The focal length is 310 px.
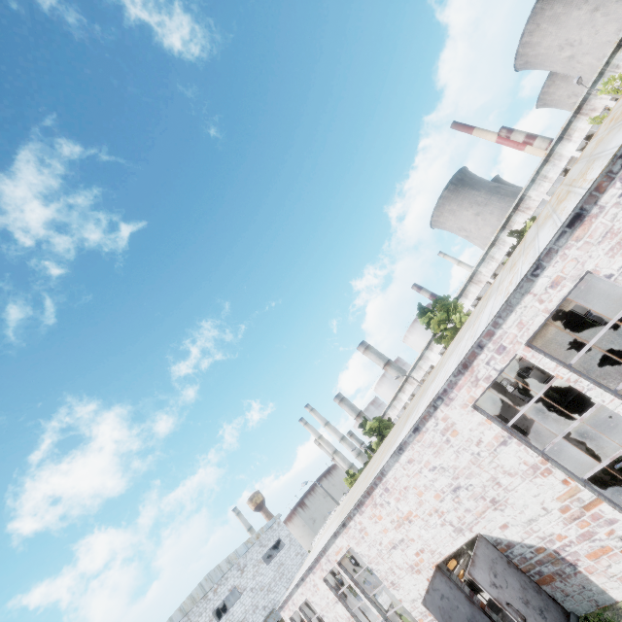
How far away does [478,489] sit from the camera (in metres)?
7.77

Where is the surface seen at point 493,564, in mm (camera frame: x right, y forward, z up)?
(4427, 7555, -6150)

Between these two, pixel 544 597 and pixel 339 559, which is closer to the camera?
pixel 544 597

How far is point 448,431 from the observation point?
788 centimetres

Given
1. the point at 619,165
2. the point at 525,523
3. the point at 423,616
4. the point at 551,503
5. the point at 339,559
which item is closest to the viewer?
the point at 619,165

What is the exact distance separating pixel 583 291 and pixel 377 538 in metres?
25.5

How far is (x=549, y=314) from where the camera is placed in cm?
588

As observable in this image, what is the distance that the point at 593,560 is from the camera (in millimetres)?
6527

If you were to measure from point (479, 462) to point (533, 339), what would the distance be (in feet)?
29.6

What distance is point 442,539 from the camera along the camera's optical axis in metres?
8.91

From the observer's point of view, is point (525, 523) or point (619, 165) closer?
point (619, 165)

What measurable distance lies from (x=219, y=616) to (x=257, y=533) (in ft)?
75.4

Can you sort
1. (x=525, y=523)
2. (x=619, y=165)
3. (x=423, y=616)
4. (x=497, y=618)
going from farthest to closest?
(x=423, y=616), (x=497, y=618), (x=525, y=523), (x=619, y=165)

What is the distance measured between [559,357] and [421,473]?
9406mm

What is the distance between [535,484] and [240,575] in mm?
37884

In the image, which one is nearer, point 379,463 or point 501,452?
point 501,452

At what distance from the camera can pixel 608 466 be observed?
334 inches

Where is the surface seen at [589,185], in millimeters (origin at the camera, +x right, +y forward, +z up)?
(4484, 5008, 2027)

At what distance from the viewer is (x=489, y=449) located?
7324 millimetres

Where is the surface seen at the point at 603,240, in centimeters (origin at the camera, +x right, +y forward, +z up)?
(483, 514, 117)

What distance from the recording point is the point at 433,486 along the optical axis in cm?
861

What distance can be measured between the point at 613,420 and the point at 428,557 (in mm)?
8020

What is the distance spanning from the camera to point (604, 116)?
1573cm
